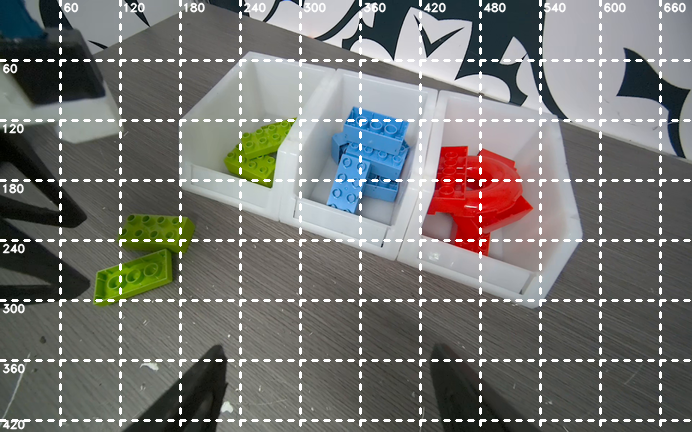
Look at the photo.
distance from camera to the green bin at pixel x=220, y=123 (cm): 28.7
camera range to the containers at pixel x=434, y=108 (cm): 25.4
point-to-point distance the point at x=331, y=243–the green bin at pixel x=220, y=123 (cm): 18.6
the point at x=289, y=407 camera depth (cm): 19.1
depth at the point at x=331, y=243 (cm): 26.2
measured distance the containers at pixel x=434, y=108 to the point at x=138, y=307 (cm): 34.8
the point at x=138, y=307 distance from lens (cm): 23.0
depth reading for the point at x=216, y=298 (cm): 23.4
